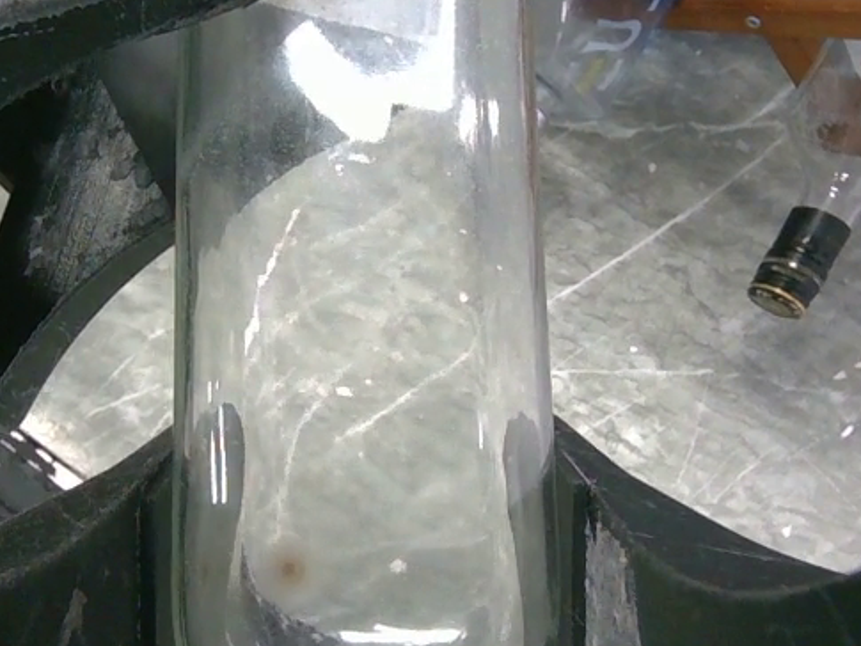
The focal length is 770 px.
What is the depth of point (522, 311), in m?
0.112
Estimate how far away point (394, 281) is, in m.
0.107
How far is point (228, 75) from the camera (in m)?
0.108
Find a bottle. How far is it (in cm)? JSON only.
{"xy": [368, 597], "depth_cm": 9.8}
